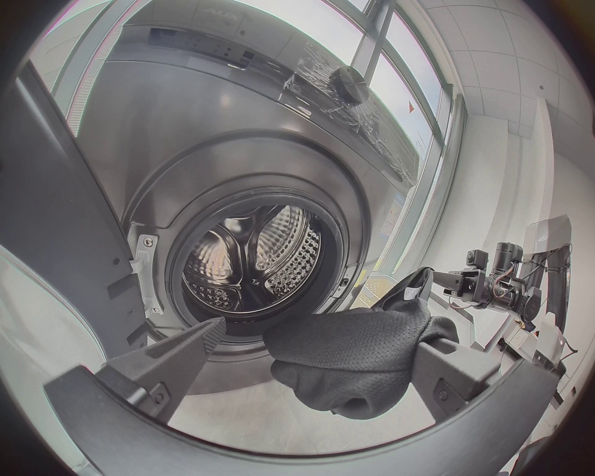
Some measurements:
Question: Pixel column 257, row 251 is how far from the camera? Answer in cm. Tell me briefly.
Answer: Maybe 57.1 centimeters.

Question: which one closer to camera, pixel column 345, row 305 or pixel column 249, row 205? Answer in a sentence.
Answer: Pixel column 249, row 205 is closer to the camera.

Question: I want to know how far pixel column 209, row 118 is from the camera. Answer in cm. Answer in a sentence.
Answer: It's 12.7 centimeters away.

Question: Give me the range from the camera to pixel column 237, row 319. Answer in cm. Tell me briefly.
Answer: About 33.9 centimeters from the camera.

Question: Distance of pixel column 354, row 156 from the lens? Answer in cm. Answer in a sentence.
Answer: That's 22.8 centimeters.

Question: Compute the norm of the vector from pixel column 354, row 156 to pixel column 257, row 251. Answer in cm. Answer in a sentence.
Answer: That's roughly 45.2 centimeters.

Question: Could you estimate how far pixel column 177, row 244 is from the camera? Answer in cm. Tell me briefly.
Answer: Depth: 16.8 centimeters.

